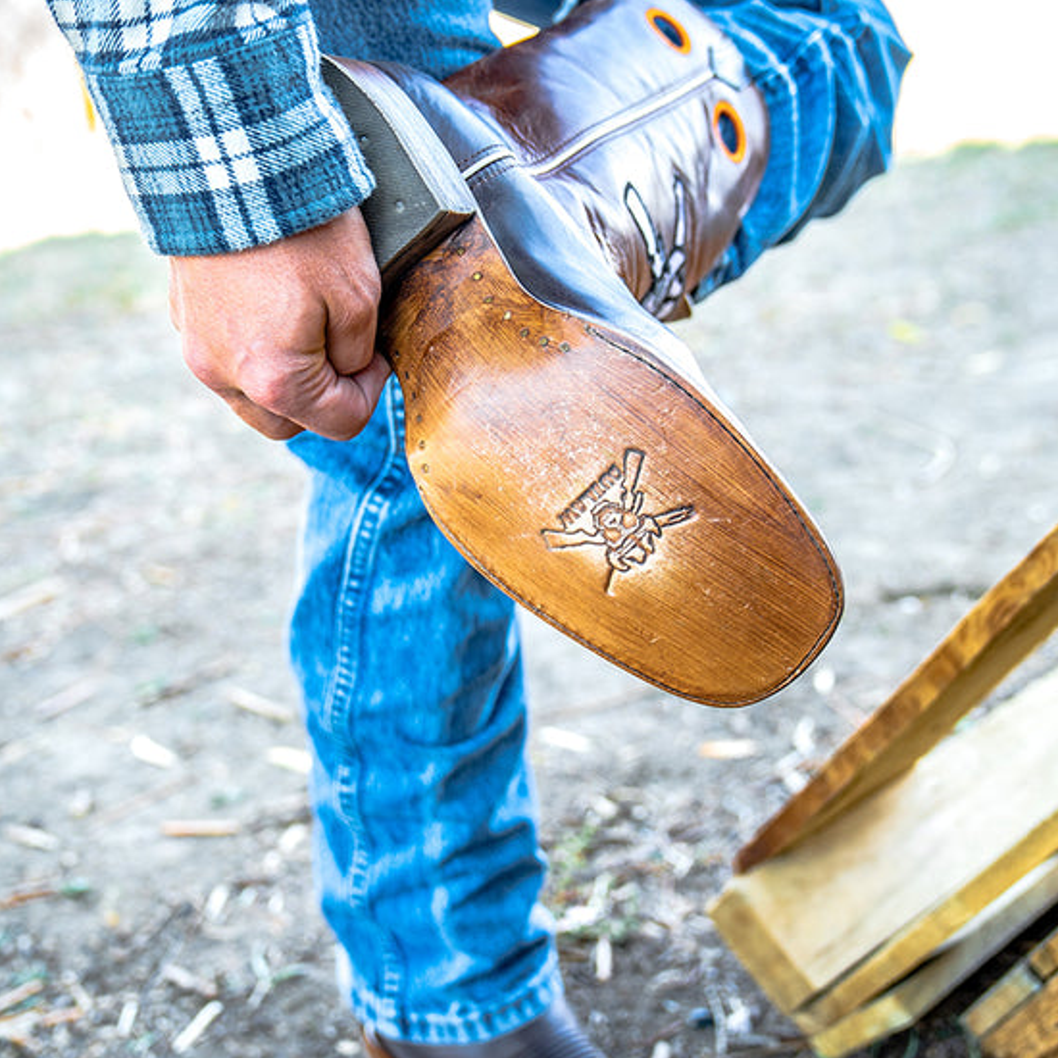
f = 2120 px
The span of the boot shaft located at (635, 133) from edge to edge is 14 cm.
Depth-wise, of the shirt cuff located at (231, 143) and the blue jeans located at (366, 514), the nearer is the shirt cuff.
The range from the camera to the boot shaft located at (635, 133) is 104 cm.
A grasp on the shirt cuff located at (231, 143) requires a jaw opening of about 10 cm.
